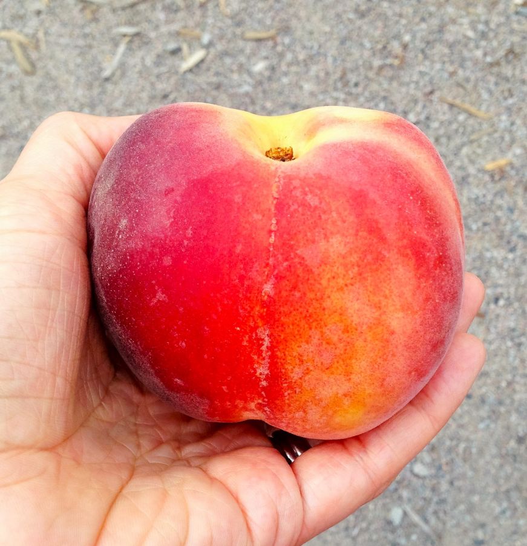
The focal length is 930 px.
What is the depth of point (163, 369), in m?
0.235
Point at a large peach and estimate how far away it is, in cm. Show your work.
Pixel: (279, 263)
Edges: (88, 221), (457, 303)
Apparent size = √((457 - 88)² + (303 - 221)²) = 378 px
True size ≈ 9.2 cm
Depth = focal length · true size / apparent size = 930 · 9.2 / 378 = 22.6 cm
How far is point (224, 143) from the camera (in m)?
0.229
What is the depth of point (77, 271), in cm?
24.8
